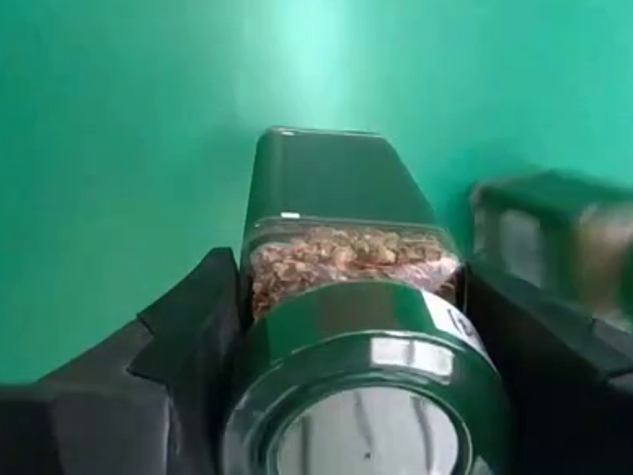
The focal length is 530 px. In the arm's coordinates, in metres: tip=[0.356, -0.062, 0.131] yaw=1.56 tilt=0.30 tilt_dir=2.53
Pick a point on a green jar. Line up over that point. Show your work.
Green jar: at (345, 302)
Where the gripper would land: (352, 275)
Offset right in the picture ≈ -0.009 m
Offset up in the picture ≈ 0.004 m
Picture right, in the arm's axes = (cos(yaw), sin(yaw)) = (cos(1.56), sin(1.56)) = (0.011, 1.000)
Picture up, in the arm's axes = (-sin(yaw), cos(yaw)) = (-1.000, 0.011)
Move = offset right × picture right + offset up × picture up = -0.009 × (0.011, 1.000) + 0.004 × (-1.000, 0.011) = (-0.004, -0.009) m
New position = tip + move = (0.356, -0.062) + (-0.004, -0.009) = (0.352, -0.071) m
Distance to move = √((-0.004)² + (-0.009)²) = 0.010 m
Already lined up (within 0.02 m)? 0.010 < 0.02, so yes
